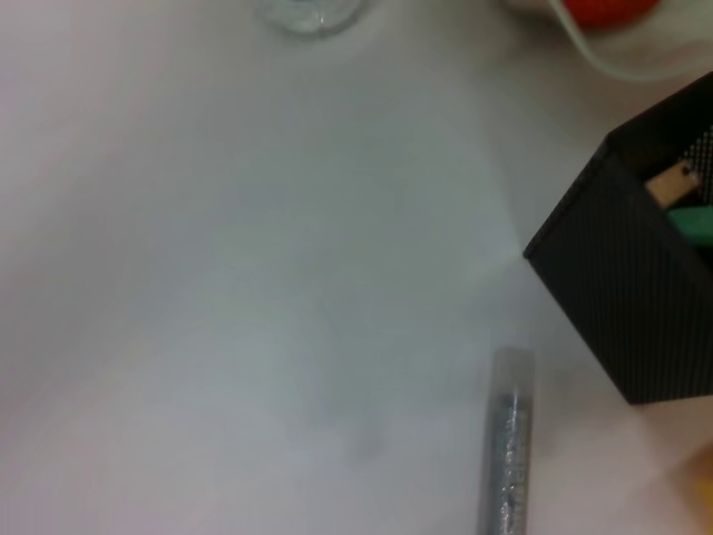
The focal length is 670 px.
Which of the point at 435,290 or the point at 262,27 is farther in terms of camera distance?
the point at 262,27

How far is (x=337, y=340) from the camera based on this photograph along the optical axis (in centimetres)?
26.4

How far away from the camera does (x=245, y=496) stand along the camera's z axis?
9.88 inches

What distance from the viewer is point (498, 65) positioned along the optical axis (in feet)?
0.958

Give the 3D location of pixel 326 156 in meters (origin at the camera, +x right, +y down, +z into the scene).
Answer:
(-0.016, -0.048, 0.284)

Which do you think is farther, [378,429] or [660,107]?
[378,429]

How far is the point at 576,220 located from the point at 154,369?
0.546 ft

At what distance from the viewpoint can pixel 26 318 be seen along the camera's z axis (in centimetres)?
27.2

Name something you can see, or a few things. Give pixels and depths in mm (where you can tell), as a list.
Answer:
- grey art knife [507,447]: 250 mm
- black mesh pen holder [635,269]

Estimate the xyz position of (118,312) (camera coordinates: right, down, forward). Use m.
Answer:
(-0.098, 0.017, 0.270)

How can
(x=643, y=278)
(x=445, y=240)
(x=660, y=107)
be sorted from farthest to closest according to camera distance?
(x=445, y=240) → (x=643, y=278) → (x=660, y=107)

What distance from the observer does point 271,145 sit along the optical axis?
0.286 m

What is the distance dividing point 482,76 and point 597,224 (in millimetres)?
118

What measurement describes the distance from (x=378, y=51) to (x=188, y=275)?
12.6 centimetres

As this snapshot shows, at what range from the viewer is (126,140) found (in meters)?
0.290

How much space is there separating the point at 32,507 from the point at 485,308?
0.186 metres

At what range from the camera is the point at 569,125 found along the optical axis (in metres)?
0.283

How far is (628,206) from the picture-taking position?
176 mm
